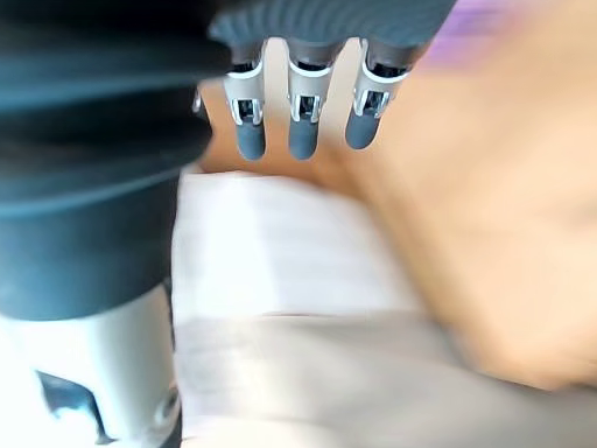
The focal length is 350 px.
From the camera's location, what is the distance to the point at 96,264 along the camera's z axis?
54 mm

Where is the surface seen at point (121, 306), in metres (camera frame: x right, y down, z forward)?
(-0.031, 0.015, 0.060)

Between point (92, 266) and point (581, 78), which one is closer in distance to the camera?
point (92, 266)

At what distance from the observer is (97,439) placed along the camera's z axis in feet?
0.227

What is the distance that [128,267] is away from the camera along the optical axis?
58mm

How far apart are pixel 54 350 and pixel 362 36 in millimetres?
92

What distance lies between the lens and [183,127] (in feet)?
0.186

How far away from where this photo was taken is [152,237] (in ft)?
0.198

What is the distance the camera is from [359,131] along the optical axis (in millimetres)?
167

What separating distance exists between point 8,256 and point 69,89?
27 millimetres

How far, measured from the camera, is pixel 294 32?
7.8 cm

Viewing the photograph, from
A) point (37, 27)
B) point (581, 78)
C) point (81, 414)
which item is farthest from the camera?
point (581, 78)

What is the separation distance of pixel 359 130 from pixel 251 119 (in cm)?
5.0

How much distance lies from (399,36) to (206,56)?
0.176 ft

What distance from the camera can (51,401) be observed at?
2.53 inches

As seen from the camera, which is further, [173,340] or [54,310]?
[173,340]

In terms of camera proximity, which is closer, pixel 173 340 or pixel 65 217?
pixel 65 217

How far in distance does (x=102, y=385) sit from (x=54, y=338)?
0.013 meters

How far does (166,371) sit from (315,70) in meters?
0.118

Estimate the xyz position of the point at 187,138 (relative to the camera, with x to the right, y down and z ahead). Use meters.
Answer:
(-0.018, -0.014, 0.056)

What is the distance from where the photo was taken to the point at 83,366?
6.1cm

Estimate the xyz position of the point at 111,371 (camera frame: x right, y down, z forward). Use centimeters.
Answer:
(-3.5, 2.8, 6.3)

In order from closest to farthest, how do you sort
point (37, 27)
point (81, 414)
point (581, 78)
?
point (37, 27) < point (81, 414) < point (581, 78)
